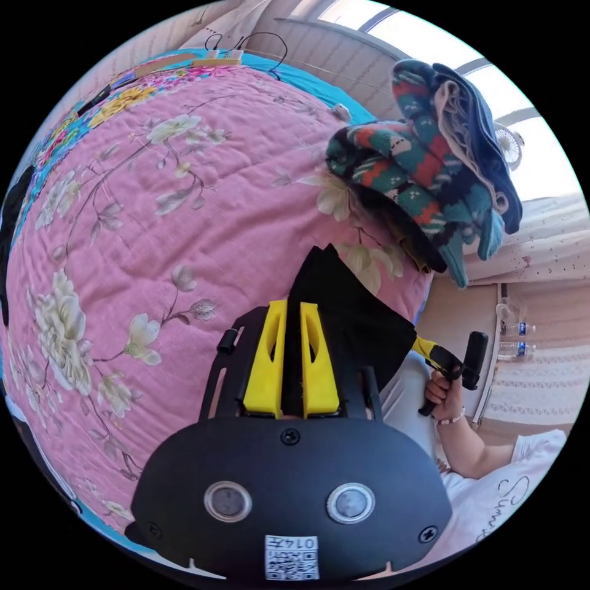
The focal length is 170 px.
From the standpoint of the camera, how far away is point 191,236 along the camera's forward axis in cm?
19.0

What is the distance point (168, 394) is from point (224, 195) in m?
0.276

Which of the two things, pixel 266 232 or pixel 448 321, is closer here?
pixel 266 232

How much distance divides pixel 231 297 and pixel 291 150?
29.4 cm

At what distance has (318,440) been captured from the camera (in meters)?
0.045

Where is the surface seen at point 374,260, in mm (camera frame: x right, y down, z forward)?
(139, -75, 291)

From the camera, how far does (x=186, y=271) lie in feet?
0.609

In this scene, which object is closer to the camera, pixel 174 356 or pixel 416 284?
pixel 174 356

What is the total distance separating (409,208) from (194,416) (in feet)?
1.362

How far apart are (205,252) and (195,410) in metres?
0.201

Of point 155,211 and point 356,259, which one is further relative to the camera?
point 356,259

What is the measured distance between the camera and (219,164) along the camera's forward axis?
0.208m

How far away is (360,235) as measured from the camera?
0.943ft

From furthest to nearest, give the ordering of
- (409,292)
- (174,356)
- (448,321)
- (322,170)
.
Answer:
(448,321) → (409,292) → (322,170) → (174,356)

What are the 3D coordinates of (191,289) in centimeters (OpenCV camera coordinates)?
(-12.7, -1.5, 18.6)

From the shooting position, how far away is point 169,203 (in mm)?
180

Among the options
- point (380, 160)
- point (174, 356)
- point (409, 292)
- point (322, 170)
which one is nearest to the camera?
point (174, 356)

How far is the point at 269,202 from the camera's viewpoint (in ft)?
0.744

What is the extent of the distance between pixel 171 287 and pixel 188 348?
7.6cm

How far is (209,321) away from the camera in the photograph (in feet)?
0.622

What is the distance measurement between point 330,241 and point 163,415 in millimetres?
348

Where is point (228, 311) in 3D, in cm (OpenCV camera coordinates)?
(-8.2, 1.2, 19.9)

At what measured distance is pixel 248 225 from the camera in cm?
21.4
